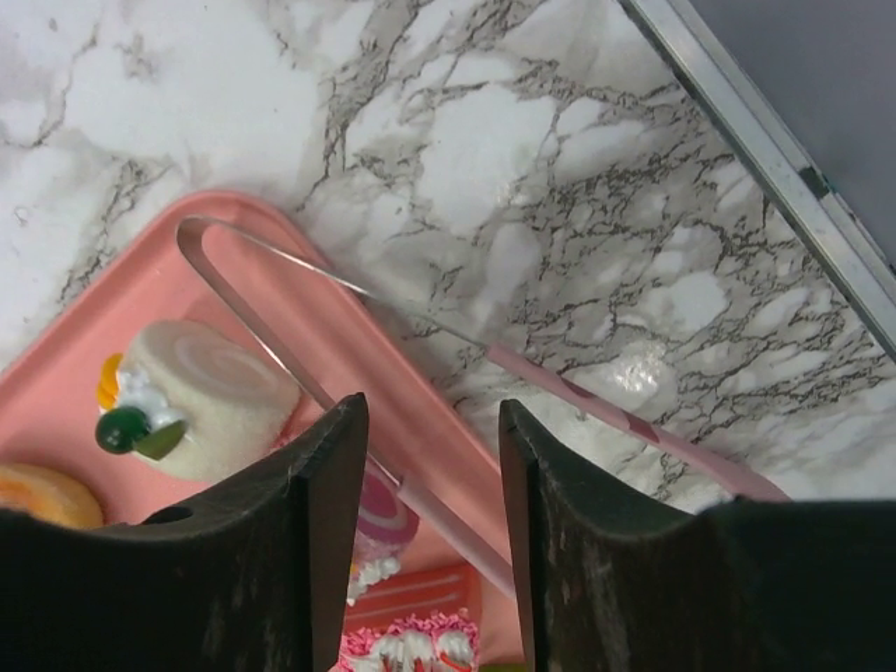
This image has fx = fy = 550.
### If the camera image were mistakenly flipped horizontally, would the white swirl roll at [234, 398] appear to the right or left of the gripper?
right

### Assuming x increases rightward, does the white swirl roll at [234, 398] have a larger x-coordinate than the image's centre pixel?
no

